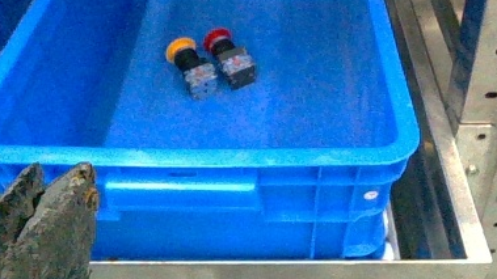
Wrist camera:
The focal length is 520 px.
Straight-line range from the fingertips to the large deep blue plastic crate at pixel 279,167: 9.9 inches.
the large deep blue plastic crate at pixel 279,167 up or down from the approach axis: Down.
